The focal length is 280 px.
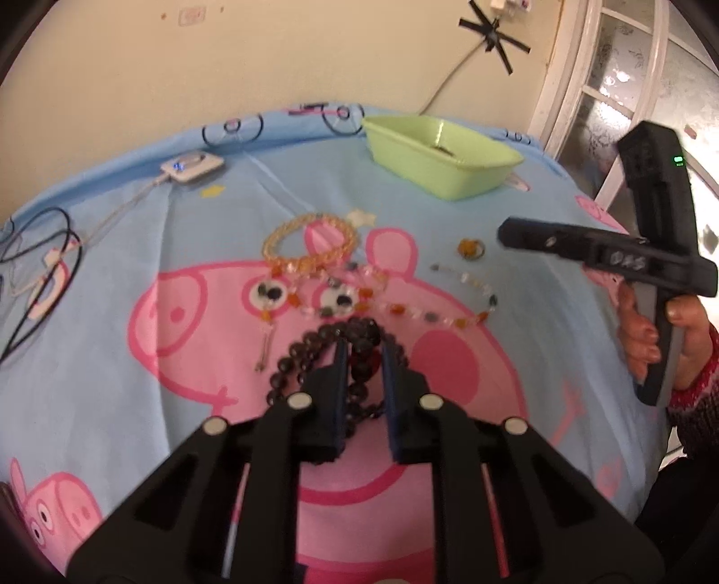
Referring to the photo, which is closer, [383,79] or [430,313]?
[430,313]

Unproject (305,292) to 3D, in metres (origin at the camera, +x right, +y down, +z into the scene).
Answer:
(-0.036, 0.004, 0.171)

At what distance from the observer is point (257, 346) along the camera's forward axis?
0.466 feet

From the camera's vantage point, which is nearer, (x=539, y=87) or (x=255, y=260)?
(x=255, y=260)

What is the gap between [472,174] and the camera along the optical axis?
0.24 metres

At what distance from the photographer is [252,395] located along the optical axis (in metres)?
0.12

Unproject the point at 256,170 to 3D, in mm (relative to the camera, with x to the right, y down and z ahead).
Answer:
(-117, -127, 272)

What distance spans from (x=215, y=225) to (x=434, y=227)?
18.9 cm

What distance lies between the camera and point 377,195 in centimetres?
26.1

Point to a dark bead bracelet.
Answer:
(310,346)

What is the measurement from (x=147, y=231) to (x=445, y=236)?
26.8 centimetres

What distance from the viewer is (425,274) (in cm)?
19.5

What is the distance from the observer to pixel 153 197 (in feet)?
0.74

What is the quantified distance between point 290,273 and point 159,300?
0.09 metres

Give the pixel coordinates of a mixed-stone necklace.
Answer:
[404,310]

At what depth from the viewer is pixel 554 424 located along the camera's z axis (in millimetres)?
125

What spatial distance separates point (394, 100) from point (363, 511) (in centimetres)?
50.7

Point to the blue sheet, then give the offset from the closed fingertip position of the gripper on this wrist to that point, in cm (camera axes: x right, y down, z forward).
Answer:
(516, 342), offset (10.3, 0.3, 3.3)

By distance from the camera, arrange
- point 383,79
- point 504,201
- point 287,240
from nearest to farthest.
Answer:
point 287,240
point 504,201
point 383,79

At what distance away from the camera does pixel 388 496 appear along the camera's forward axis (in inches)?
3.87

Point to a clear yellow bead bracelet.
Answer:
(310, 243)
